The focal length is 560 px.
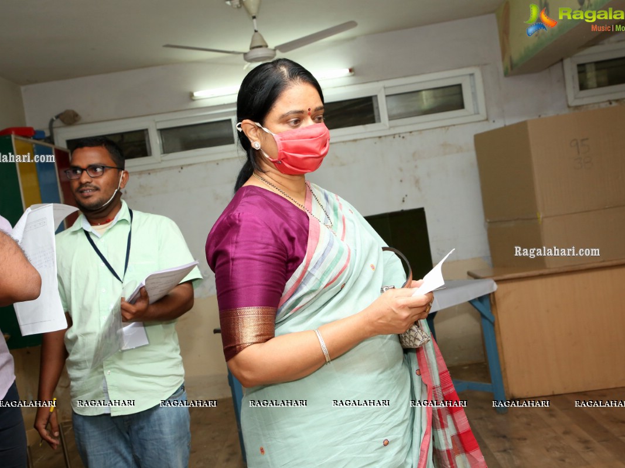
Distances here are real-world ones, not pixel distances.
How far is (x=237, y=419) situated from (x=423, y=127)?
268 cm

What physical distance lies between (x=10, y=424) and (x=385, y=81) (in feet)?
12.4

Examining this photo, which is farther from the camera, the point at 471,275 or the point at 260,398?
the point at 471,275

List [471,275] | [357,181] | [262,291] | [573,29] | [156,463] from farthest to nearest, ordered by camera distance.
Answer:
[357,181] → [471,275] → [573,29] → [156,463] → [262,291]

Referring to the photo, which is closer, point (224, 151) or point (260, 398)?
point (260, 398)

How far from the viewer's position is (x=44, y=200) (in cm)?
396

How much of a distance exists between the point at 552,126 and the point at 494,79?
3.86 feet

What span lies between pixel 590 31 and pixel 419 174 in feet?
5.33

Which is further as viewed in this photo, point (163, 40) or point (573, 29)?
point (163, 40)

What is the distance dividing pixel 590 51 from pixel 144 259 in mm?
4023

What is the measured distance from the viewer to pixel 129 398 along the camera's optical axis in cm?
170

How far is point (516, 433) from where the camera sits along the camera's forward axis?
3032 mm

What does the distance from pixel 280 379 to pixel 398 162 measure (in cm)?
372

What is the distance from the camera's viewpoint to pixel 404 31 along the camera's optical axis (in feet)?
14.7

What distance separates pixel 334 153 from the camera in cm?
453

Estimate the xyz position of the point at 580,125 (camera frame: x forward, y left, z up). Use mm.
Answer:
(3398, -1631, 661)

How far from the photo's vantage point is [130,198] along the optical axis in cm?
458

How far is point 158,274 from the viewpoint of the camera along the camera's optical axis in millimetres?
1517

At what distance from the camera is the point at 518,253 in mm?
3764

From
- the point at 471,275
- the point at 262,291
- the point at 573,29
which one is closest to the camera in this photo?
the point at 262,291

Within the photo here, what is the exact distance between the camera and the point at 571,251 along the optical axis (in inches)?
135

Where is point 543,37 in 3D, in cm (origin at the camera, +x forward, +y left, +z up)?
(347, -143, 122)

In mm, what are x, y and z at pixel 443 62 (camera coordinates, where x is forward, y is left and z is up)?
(4474, -1050, 1376)
